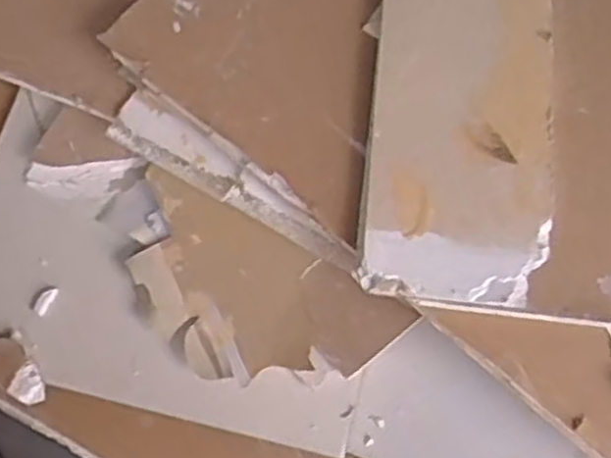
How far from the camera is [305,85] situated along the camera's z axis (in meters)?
0.879

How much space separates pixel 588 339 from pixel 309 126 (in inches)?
14.59

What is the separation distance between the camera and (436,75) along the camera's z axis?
843mm

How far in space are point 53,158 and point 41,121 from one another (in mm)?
64

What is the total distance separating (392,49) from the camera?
86.1 centimetres

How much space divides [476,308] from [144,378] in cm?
37.1

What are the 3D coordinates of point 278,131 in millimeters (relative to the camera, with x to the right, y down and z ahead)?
(-30, -106, 851)

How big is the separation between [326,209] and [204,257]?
16.7 cm

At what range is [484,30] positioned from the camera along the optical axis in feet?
2.763

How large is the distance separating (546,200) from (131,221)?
47.2 centimetres

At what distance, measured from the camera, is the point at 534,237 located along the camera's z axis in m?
0.778

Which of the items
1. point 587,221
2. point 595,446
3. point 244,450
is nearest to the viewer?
point 595,446

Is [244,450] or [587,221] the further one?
[244,450]

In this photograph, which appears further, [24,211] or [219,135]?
[24,211]

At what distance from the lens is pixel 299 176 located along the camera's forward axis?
32.42 inches

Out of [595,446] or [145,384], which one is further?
[145,384]

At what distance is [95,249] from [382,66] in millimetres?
396

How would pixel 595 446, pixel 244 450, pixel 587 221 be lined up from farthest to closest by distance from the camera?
pixel 244 450, pixel 587 221, pixel 595 446

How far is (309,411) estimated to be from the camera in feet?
2.779

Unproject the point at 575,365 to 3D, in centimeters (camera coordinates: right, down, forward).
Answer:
(26.5, 13.4, 74.6)

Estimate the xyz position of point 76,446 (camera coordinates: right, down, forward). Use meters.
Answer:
(-0.273, 0.260, 0.927)

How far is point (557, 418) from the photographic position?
742mm

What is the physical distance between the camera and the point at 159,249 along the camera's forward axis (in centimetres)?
89.1
